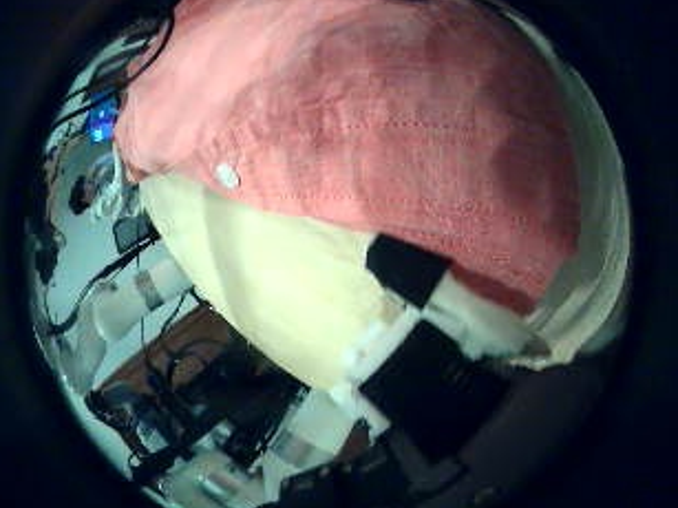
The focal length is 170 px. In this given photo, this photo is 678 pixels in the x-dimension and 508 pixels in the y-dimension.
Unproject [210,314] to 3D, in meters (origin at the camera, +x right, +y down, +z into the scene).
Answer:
(-1.241, 0.612, 1.302)

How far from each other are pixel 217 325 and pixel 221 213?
1.755m

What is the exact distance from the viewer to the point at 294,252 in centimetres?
9.2

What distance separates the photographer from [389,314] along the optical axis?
3.26 inches

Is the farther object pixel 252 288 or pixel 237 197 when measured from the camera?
pixel 252 288

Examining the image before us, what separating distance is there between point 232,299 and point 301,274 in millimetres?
136

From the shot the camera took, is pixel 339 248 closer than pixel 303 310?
Yes

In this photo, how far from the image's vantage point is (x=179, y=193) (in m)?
0.135

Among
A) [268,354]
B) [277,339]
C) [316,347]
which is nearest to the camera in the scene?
[316,347]

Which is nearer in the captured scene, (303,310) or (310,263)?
(310,263)

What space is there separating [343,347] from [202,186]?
0.175 m

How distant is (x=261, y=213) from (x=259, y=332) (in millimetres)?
162

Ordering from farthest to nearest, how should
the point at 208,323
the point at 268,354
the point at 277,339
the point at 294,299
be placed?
the point at 208,323, the point at 268,354, the point at 277,339, the point at 294,299

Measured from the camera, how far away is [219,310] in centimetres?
23.5

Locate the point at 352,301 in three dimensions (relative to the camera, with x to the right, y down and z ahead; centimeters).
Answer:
(0.7, 2.6, 9.0)

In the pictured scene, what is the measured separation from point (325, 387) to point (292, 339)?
103 millimetres

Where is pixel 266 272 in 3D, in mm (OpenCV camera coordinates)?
(-53, 14, 114)

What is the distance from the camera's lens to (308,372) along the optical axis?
175 mm

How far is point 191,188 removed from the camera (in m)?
0.118

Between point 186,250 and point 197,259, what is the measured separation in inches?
1.78

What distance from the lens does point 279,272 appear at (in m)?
0.107

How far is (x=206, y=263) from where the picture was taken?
0.559ft

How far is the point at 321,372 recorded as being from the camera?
0.516 feet
